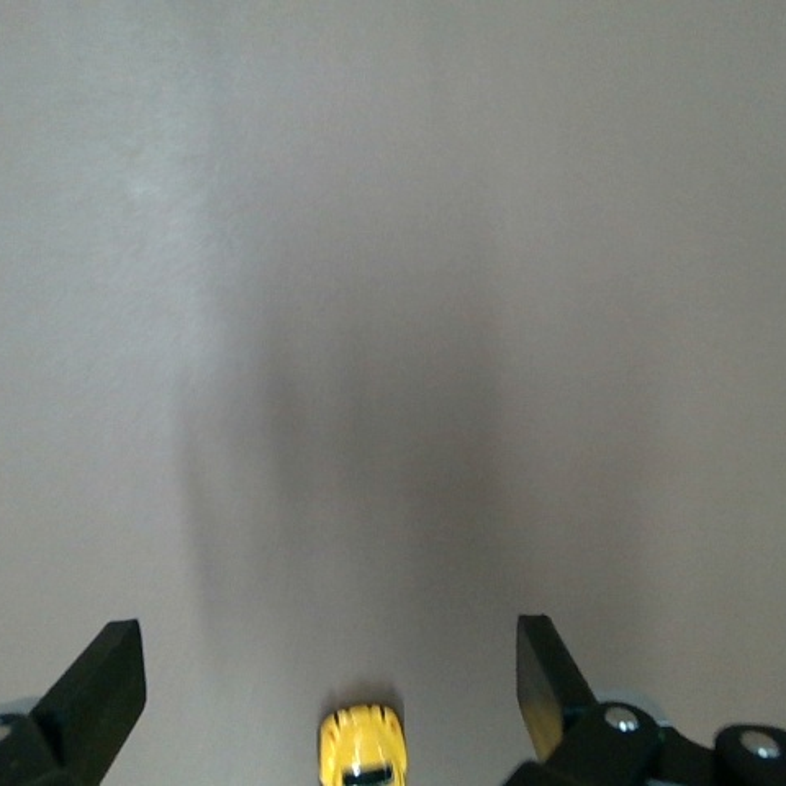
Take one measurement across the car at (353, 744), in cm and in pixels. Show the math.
Actual span ≈ 4.5 cm
Edge pixels: (318, 744), (405, 744)
Apparent span = 405 - 318 = 87 px
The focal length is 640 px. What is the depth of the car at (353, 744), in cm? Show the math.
Distance from the camera = focal length * actual span / apparent span = 640 * 4.5 / 87 = 33.1 cm
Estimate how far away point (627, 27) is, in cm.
31.3
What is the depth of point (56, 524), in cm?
30.3
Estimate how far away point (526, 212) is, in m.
0.32
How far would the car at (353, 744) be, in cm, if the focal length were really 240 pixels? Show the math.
Distance from the camera = focal length * actual span / apparent span = 240 * 4.5 / 87 = 12.4 cm
